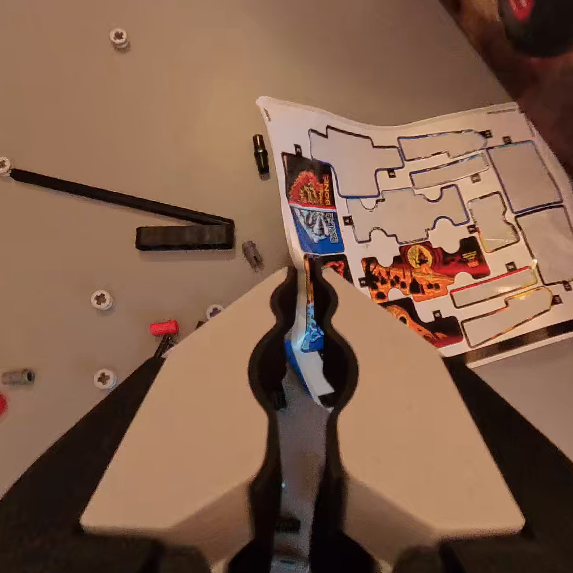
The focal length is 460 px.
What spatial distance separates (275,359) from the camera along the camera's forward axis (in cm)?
10.3

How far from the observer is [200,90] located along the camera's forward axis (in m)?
0.211

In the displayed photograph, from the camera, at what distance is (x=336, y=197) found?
0.184 meters

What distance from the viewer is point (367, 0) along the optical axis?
0.221 m

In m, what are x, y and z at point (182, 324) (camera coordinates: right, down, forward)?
(-0.041, 0.016, 0.184)

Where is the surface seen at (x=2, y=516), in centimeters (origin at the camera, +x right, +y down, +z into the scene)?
(-4.0, 3.3, 6.4)

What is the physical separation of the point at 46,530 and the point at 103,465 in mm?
11

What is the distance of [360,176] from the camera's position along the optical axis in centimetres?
19.5

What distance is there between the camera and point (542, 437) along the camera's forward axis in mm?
74

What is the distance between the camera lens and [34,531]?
0.203 feet

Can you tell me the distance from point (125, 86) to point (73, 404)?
13.9cm

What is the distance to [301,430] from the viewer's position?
17.3cm

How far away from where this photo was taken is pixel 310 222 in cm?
15.2

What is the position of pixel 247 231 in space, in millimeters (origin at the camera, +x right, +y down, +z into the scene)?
(-16, -22, 194)
